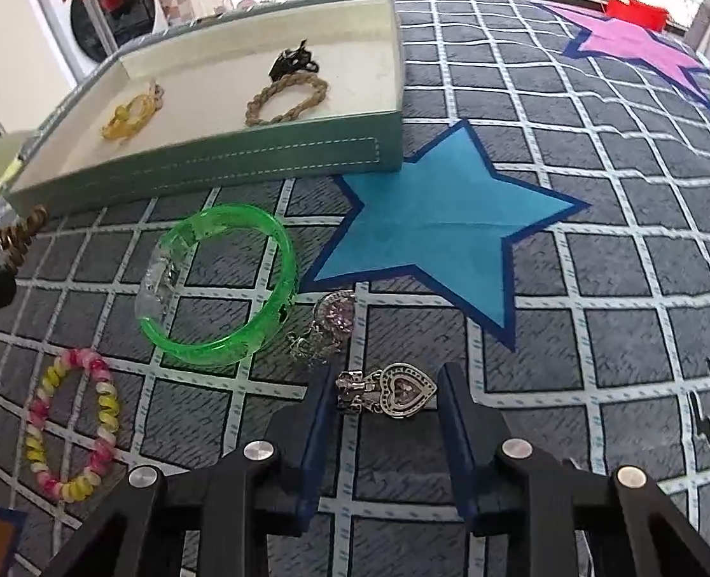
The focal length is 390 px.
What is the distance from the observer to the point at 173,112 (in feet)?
0.827

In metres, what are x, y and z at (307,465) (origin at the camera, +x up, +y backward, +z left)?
(-0.036, -0.073, 0.010)

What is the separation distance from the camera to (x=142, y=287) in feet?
0.505

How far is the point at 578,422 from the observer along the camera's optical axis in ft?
0.374

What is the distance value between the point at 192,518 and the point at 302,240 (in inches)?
5.05

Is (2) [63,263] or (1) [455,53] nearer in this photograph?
(2) [63,263]

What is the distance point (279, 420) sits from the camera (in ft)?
0.286

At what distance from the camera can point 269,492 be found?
68 mm

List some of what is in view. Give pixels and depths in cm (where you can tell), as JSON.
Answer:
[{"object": "pink-yellow spiral tie", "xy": [71, 424]}, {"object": "silver heart pendant", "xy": [396, 392], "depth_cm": 12.7}, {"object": "green bangle", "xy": [217, 284]}, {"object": "grey checked cloth", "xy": [586, 354], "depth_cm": 12.6}]

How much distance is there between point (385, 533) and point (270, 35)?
363 mm

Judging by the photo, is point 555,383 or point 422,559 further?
point 555,383

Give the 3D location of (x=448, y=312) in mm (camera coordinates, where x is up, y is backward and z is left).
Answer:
(-9, -144, -35)

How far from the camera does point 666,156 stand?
6.75 inches

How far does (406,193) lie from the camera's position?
179 mm

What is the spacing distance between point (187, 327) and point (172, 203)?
0.083 m

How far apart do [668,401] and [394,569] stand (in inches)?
4.59

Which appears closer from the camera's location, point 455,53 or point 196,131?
point 196,131

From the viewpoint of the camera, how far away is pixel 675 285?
131mm
